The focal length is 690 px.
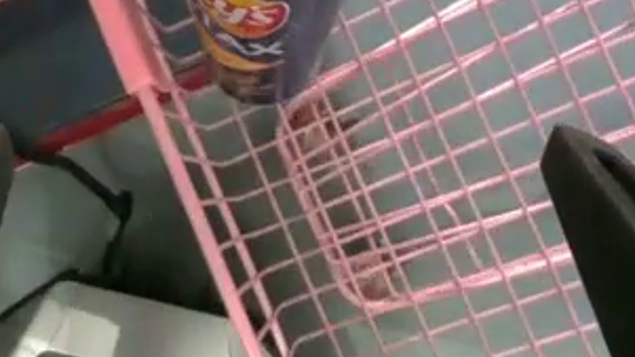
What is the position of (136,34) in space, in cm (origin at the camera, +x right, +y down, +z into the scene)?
(-7.5, -6.0, 28.5)

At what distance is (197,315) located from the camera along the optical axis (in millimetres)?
817

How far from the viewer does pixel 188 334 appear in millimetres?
813

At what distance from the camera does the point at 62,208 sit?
1002mm

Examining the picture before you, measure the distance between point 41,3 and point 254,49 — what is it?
0.770 metres

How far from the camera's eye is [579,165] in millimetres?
122

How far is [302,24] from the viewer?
0.795ft

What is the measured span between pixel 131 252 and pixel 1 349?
254mm

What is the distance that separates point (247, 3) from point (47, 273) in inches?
35.99

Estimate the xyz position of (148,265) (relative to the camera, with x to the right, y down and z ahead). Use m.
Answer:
(-0.247, 0.129, 1.008)

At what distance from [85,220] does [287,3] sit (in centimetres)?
86.8

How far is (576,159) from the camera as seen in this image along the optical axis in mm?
123

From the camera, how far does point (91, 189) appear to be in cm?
98.9

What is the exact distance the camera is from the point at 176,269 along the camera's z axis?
100.9 centimetres

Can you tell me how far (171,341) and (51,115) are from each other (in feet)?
1.187

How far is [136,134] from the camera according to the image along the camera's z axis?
39.07 inches

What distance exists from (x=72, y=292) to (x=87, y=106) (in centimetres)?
26.8

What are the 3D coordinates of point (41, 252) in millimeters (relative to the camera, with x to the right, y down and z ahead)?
(-415, 113, 1011)
